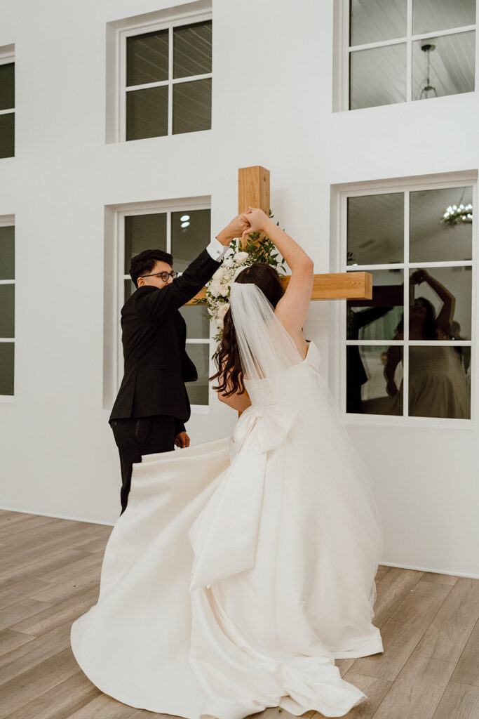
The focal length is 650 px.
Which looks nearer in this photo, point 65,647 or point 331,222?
point 65,647

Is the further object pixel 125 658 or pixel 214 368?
pixel 214 368

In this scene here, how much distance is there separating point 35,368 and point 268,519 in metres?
2.87

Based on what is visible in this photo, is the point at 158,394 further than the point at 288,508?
Yes

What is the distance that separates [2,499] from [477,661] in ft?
11.9

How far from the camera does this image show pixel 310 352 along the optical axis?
268 cm

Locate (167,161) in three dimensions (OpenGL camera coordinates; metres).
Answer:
(-0.47, 1.30, -4.29)

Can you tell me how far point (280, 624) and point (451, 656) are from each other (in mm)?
766

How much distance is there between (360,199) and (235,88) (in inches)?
41.0

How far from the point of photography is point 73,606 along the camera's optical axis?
122 inches

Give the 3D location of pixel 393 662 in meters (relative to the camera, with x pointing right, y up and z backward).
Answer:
(0.60, -1.17, -2.53)

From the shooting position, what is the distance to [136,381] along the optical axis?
305 cm

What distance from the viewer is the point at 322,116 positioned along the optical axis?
3811 millimetres

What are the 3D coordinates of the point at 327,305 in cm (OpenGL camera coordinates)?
(52, 31, -382)

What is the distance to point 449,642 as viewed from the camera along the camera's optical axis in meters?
2.70

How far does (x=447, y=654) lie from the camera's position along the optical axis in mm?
2596

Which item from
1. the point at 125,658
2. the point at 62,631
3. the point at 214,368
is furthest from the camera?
the point at 214,368

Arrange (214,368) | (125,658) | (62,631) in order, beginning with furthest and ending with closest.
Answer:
1. (214,368)
2. (62,631)
3. (125,658)

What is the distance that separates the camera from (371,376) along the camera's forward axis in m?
3.88

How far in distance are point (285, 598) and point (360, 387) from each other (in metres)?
1.80

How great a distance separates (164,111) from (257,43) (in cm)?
85

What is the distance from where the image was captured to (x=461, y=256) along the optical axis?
12.0 ft

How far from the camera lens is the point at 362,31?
3865mm
